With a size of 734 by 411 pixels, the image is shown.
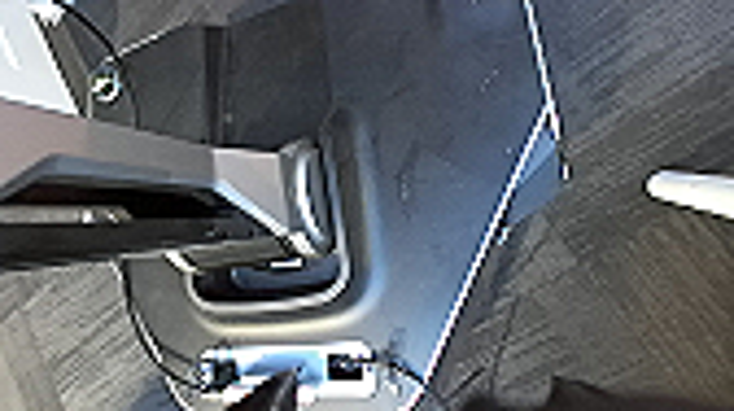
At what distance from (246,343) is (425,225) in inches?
9.90

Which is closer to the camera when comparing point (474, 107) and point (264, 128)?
point (474, 107)

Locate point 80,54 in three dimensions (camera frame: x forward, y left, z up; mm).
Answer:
(755, 550, 307)

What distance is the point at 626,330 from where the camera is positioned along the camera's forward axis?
0.619 meters

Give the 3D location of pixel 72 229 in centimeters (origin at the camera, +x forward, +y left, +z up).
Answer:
(19.8, 14.8, -1.1)

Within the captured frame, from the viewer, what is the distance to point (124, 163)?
8.62 inches

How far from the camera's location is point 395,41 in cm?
43.8

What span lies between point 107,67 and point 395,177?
0.498m

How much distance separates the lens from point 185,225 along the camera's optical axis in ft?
0.878

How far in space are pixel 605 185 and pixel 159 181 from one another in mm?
663

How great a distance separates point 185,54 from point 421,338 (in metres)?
0.501

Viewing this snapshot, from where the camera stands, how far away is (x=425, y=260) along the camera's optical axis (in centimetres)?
39.3

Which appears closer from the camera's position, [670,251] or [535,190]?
[535,190]

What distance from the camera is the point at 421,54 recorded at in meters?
0.424

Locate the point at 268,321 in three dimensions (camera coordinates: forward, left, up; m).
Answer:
(0.440, 0.101, -0.130)

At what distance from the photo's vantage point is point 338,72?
1.507 feet

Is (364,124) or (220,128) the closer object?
(364,124)

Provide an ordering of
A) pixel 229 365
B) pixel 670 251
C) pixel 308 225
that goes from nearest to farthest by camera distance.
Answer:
1. pixel 308 225
2. pixel 229 365
3. pixel 670 251

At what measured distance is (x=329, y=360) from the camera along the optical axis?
0.413m

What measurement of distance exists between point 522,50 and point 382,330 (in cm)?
32.1

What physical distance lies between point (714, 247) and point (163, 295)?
0.822 meters

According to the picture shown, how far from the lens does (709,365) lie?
23.44 inches

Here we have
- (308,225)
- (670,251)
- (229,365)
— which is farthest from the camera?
(670,251)
